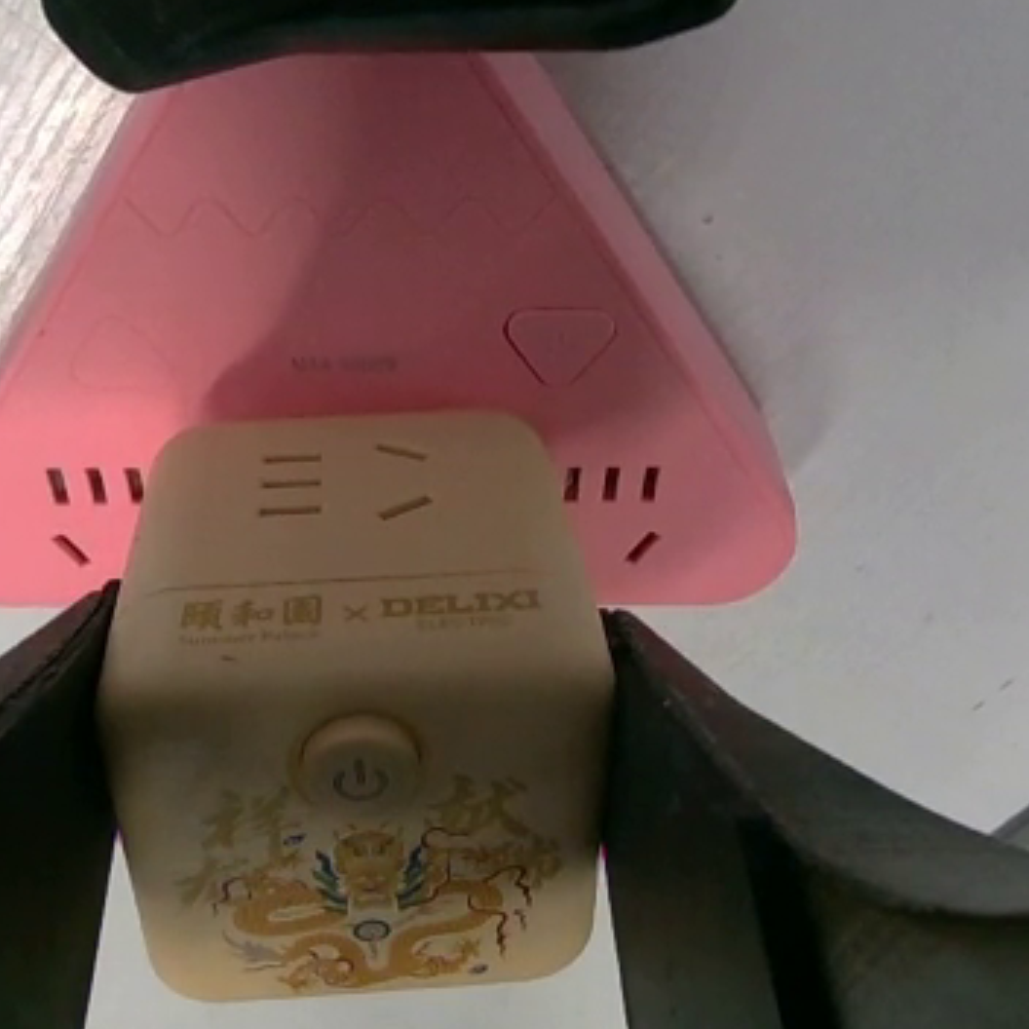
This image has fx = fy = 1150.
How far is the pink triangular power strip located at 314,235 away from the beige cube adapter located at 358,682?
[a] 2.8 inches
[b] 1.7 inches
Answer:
[a]
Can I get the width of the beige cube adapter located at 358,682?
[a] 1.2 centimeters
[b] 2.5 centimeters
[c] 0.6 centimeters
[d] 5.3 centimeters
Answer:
[d]
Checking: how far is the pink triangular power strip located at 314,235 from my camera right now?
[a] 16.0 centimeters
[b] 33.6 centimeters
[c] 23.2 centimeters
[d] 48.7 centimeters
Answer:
[a]
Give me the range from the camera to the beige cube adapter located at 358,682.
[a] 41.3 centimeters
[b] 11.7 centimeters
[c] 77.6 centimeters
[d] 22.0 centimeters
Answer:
[b]
